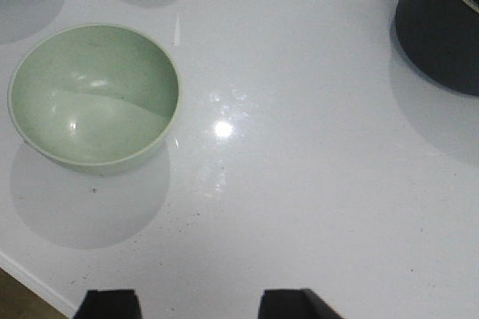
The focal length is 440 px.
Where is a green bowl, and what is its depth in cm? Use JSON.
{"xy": [94, 91], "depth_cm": 41.3}
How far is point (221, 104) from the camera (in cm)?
42.1
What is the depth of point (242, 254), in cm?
36.3
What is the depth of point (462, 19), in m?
0.373
